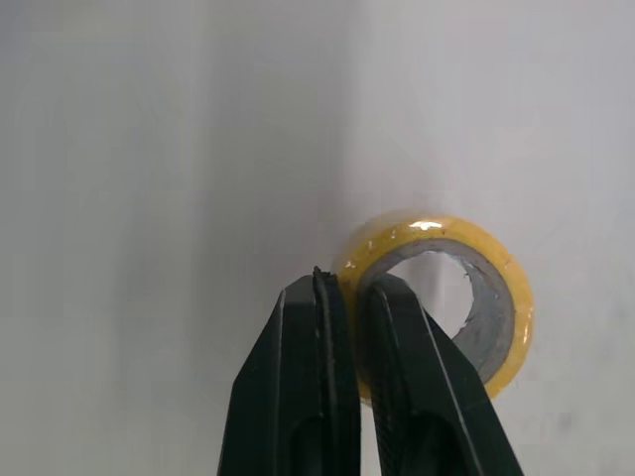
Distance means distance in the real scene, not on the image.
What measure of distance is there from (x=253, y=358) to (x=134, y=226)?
80 mm

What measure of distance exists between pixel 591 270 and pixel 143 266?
5.69 inches

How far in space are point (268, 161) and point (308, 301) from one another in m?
0.062

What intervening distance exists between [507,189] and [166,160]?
0.109 meters

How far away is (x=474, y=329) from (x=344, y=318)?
47mm

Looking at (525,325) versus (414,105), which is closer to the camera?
(525,325)

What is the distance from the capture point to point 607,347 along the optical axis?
12.5cm

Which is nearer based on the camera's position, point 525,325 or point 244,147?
point 525,325

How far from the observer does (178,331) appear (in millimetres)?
123

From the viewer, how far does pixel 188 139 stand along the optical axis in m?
0.124

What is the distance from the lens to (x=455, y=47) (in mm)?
121

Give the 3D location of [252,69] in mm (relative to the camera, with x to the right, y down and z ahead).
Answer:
(-20, -53, 123)

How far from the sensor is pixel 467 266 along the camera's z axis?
0.345 feet

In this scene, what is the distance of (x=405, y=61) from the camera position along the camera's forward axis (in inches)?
4.80

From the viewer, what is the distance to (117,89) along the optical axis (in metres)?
0.123

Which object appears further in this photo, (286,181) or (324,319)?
(286,181)

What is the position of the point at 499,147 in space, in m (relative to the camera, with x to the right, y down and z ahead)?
(0.058, -0.029, 0.122)

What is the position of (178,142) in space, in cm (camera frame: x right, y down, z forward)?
(-4.4, -3.1, 12.4)

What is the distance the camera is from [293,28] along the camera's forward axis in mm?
122

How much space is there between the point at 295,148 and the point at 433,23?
58mm

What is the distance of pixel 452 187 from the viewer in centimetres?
12.3
